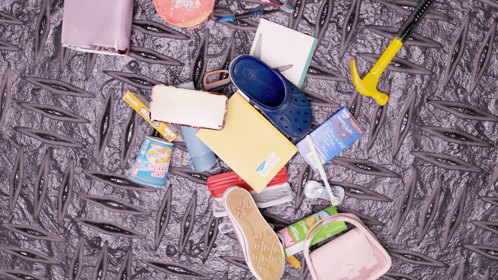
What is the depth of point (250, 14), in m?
0.855
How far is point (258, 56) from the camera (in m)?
0.860
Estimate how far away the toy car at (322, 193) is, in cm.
90.9
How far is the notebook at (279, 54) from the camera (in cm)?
87.9
